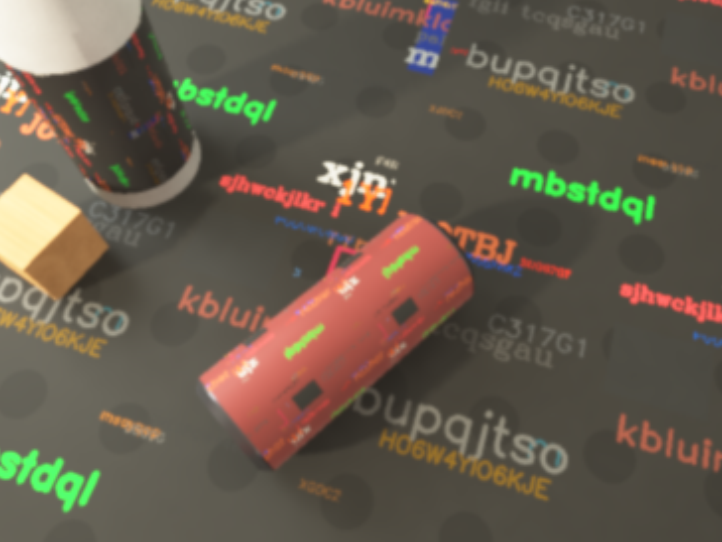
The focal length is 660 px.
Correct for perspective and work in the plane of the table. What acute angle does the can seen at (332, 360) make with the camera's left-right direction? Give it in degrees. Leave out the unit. 42
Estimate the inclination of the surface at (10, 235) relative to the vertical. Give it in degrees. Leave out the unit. 90
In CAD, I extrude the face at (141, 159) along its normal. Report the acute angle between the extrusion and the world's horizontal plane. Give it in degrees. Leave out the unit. 0
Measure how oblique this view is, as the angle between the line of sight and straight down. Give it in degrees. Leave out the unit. 25
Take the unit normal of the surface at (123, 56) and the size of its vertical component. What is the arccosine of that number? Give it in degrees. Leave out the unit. 90
